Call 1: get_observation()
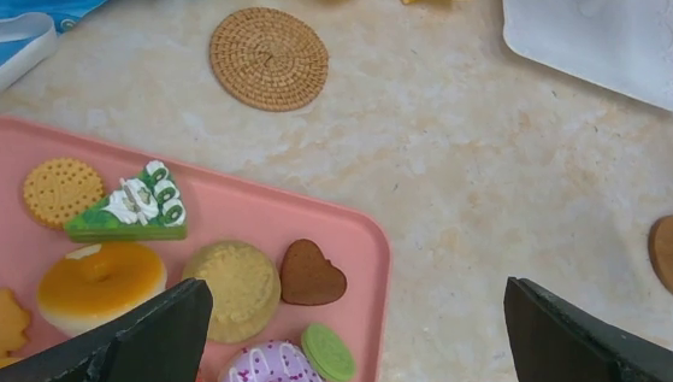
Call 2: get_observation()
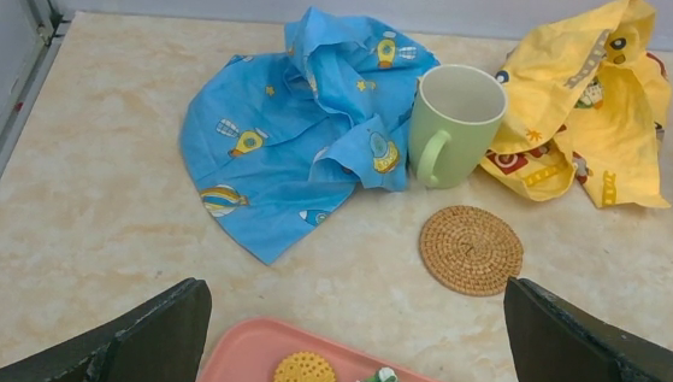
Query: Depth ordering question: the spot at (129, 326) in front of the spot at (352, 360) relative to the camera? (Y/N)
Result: Y
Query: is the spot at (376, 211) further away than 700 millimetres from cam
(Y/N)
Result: N
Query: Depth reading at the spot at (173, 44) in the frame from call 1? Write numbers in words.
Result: four hundred twenty-two millimetres
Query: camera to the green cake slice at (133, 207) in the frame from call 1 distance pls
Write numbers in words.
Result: three hundred twenty-three millimetres
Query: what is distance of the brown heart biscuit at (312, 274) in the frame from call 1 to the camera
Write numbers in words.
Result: three hundred sixty-seven millimetres
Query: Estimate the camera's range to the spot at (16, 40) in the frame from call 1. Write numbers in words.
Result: three hundred seventy-nine millimetres
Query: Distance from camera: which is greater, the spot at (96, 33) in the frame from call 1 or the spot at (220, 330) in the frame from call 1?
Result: the spot at (96, 33) in the frame from call 1
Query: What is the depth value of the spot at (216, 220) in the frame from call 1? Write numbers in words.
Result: three hundred seventy-two millimetres
